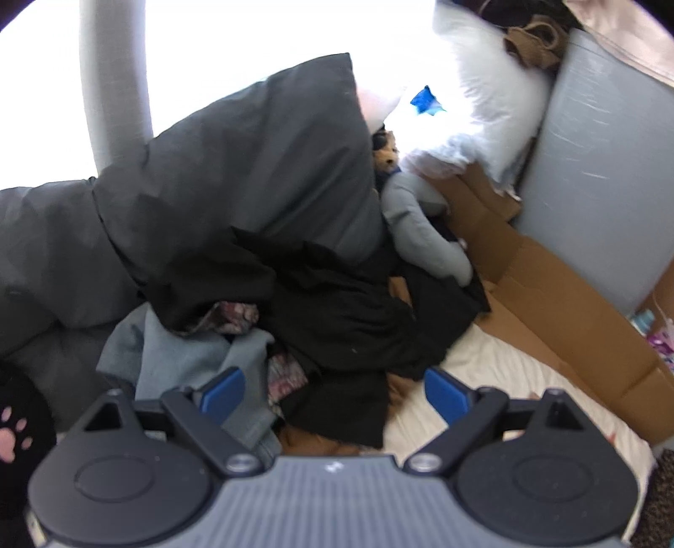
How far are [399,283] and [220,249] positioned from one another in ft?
1.223

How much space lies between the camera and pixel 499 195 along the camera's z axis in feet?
2.136

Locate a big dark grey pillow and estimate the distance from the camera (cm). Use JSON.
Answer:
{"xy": [236, 169], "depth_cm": 39.9}

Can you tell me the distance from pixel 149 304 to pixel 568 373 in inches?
38.30

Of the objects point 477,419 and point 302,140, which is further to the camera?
point 302,140

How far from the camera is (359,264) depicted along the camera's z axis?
1.999 ft

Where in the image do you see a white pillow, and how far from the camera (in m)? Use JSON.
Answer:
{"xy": [485, 89], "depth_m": 0.510}

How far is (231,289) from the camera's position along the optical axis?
38.1 cm

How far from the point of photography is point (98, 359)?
0.325 metres

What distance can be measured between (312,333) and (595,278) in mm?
727

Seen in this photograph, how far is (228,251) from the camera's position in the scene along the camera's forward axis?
1.293ft

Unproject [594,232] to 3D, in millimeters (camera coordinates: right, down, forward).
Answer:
(628, -133, 554)

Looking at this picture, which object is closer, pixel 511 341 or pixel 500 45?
pixel 500 45

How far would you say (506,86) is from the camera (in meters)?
0.490

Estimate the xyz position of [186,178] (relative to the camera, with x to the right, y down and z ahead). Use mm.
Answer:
(-195, -142, 355)

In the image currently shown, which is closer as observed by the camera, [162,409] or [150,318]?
[162,409]

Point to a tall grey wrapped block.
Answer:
(603, 177)

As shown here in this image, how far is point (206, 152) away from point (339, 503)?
1.398 ft

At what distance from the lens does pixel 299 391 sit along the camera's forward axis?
1.530 feet

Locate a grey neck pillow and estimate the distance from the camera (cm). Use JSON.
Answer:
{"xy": [426, 236], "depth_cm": 60.8}

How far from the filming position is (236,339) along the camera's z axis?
39.8cm
